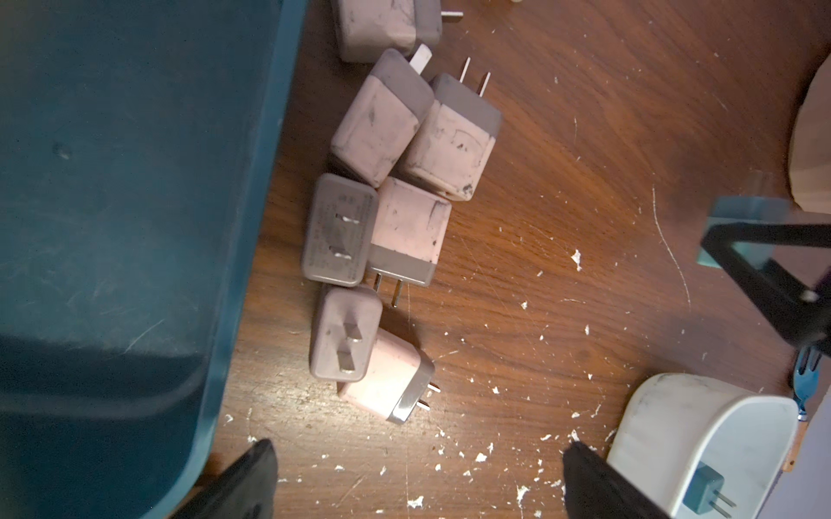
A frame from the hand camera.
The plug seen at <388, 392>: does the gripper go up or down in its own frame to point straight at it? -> down
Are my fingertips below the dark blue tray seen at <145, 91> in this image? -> yes
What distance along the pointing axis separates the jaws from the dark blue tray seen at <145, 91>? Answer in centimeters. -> approx. 7.9 centimeters
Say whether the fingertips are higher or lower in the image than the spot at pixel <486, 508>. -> higher
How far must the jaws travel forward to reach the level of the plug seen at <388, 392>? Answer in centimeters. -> approx. 5.6 centimeters
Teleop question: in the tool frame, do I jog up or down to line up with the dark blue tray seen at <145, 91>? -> up
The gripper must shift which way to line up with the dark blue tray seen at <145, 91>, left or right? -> left
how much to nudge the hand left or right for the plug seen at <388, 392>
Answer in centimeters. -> left 1.5 centimeters
